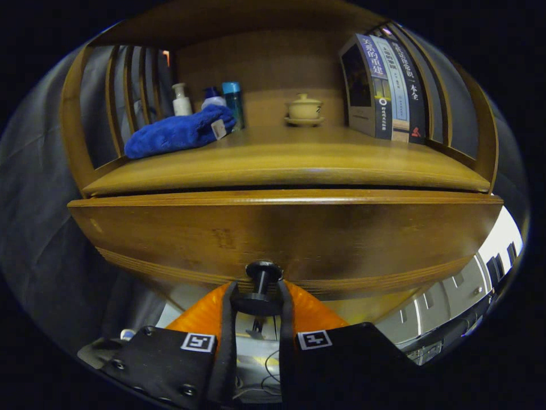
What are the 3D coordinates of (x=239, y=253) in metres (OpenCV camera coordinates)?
(-0.023, 0.039, 0.126)

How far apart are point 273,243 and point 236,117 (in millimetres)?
375

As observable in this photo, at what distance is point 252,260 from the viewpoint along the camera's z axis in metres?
0.129

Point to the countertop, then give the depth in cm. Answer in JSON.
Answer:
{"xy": [297, 162], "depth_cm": 12.9}

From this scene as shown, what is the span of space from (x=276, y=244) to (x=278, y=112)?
1.396 feet

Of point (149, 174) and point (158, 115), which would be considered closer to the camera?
point (149, 174)

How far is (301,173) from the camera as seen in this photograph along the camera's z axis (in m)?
0.117

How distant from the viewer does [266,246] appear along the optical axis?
0.119m

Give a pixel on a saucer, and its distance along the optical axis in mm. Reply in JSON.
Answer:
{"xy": [304, 121], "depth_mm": 330}

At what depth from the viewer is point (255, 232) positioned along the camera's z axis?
11.3cm

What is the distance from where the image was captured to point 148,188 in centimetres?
13.5

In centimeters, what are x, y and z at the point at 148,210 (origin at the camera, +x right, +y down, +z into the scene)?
(-9.1, 0.4, 11.5)

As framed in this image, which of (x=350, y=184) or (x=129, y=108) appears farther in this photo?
(x=129, y=108)

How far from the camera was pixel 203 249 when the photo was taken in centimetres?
12.9

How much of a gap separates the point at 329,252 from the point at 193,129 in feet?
0.790

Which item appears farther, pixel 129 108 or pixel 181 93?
pixel 181 93

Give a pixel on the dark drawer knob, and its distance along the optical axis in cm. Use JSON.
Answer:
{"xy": [263, 281], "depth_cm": 12.0}

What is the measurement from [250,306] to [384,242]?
10.2cm

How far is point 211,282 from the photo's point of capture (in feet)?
0.491

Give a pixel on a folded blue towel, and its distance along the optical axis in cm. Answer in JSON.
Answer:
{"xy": [178, 132], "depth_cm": 22.2}

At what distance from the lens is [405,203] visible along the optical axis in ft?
0.304
